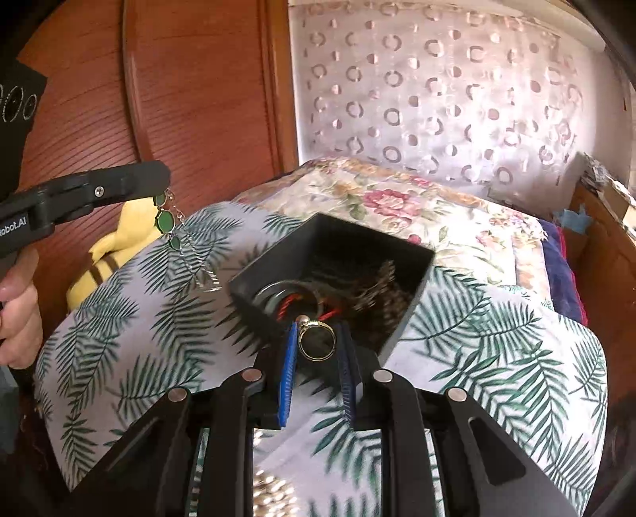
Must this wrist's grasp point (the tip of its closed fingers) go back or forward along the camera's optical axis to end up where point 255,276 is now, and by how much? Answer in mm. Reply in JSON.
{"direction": "forward", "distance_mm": 78}

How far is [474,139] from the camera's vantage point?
1344 mm

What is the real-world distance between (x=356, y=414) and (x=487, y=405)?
157 mm

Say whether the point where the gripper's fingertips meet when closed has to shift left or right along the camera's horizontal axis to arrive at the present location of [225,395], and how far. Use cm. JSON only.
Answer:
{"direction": "left", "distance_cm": 3.0}

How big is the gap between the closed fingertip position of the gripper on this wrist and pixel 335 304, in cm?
9.0

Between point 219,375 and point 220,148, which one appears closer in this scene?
point 219,375

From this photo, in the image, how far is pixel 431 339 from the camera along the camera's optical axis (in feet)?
0.637

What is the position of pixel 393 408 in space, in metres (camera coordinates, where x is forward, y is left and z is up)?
(0.061, -0.023, -0.041)

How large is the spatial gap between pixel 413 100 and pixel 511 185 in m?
0.985

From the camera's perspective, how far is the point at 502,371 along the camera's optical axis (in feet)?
0.512

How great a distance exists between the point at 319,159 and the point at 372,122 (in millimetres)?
800

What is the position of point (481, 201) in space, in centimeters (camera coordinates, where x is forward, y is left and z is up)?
(100.1, -83.2, 33.8)

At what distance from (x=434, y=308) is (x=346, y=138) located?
6.728 feet

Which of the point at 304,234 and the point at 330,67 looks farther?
the point at 330,67

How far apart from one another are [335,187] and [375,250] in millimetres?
940

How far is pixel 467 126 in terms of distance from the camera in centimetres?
131.8

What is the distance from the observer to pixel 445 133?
4.744 feet

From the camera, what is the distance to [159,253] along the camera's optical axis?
0.327m

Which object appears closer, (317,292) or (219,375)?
(219,375)

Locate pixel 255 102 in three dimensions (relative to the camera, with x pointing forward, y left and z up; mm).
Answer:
(973, 299, 809)

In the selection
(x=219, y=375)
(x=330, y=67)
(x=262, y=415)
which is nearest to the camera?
(x=262, y=415)

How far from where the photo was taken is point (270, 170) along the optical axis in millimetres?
1264

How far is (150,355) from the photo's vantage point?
0.642 feet

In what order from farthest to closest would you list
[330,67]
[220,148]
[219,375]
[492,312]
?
[330,67] > [220,148] > [492,312] > [219,375]

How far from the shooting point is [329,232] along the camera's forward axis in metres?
0.253

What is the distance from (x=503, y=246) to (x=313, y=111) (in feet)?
6.231

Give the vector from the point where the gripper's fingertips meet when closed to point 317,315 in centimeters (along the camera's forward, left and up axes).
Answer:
(8.0, 0.0, -0.4)
